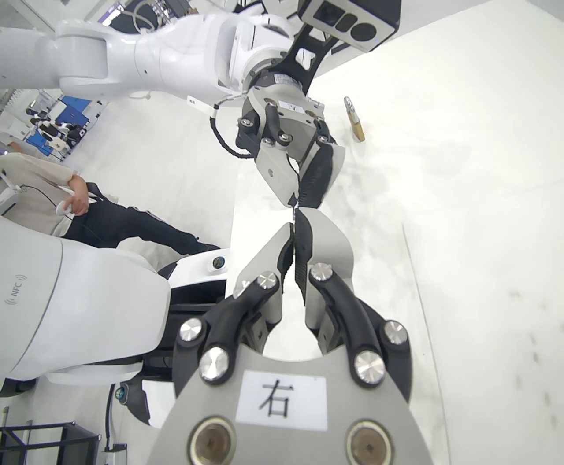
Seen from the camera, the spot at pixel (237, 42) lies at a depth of 23.6 centimetres.
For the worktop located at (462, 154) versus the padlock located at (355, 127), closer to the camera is the worktop.
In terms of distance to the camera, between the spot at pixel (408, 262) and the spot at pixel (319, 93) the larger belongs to the spot at pixel (319, 93).
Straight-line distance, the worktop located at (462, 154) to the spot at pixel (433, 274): 14.9 centimetres.
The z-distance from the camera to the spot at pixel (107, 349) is 31.2 centimetres.
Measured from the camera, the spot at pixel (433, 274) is 20.2 centimetres away.
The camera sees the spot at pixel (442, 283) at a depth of 19.5 centimetres.
